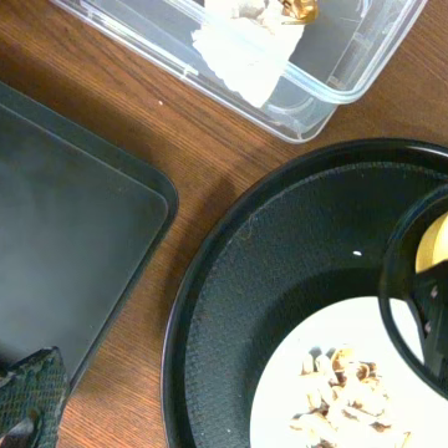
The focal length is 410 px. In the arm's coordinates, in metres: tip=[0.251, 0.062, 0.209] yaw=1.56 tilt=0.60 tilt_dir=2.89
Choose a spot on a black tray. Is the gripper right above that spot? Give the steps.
Black tray: pixel (288, 256)
Spot straight below the gripper: (218, 304)
Offset right in the picture: about 0.054 m
Offset up in the picture: about 0.038 m
Picture right, in the arm's axes = (cos(yaw), sin(yaw)) = (cos(1.56), sin(1.56)) = (0.011, 1.000)
Picture up, in the arm's axes = (-sin(yaw), cos(yaw)) = (-1.000, 0.011)
Move = offset right * picture right + offset up * picture up = 0.054 * (0.011, 1.000) + 0.038 * (-1.000, 0.011) = (-0.037, 0.054) m
Target = tip + move = (0.251, 0.062) + (-0.037, 0.054) = (0.214, 0.116) m
Distance to move = sqrt((-0.037)^2 + 0.054^2) = 0.065 m
Lined up (within 0.02 m)? 0.065 >= 0.02, so no
